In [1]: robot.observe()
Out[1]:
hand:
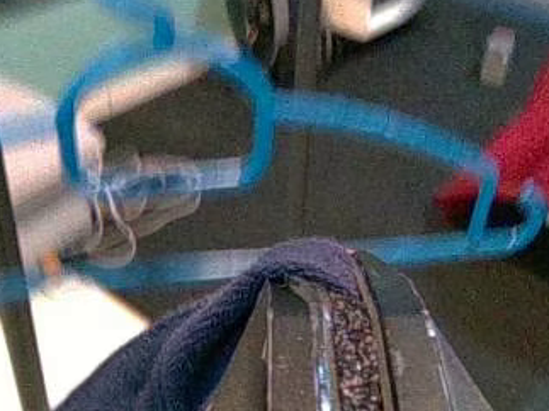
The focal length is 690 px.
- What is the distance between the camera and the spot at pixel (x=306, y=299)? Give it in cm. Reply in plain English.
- Roughly 8.9 centimetres.
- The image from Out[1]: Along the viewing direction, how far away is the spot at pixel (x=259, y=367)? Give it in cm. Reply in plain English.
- About 8.0 centimetres.
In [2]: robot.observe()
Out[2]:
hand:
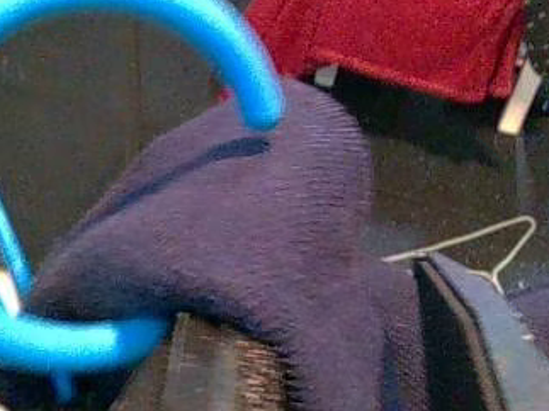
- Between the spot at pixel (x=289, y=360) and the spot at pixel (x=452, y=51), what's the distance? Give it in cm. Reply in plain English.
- ~128.5 centimetres
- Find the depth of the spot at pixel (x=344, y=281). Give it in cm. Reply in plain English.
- Somewhere near 9.4 centimetres.
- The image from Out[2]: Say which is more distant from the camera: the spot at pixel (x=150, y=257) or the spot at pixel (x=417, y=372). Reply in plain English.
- I think the spot at pixel (x=417, y=372).
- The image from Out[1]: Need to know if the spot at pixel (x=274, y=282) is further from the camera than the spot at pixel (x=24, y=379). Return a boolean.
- false
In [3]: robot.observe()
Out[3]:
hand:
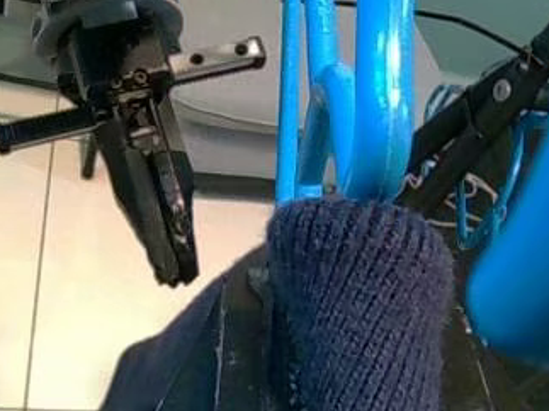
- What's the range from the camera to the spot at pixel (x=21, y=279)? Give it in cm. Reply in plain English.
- The depth is 102.5 centimetres.
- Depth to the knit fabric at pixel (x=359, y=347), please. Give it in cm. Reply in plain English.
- I'd estimate 6.7 centimetres.
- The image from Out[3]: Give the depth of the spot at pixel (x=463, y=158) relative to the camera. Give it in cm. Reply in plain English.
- About 42.9 centimetres from the camera.
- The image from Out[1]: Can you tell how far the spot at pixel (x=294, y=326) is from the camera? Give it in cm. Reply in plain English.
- Somewhere near 8.4 centimetres.
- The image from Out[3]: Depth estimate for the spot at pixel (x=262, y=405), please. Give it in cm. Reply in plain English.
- I'd say 7.1 centimetres.
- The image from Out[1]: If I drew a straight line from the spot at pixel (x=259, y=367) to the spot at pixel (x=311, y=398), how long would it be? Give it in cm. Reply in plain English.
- roughly 0.8 centimetres
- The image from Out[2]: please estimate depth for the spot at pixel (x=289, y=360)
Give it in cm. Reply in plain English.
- 7.8 centimetres or so.
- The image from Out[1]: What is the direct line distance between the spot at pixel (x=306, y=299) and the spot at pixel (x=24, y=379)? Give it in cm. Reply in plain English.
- ~39.5 centimetres
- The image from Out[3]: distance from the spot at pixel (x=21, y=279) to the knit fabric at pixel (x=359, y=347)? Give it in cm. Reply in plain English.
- ~103.8 centimetres
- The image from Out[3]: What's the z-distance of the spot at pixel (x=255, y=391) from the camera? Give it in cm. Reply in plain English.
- The depth is 7.2 centimetres.
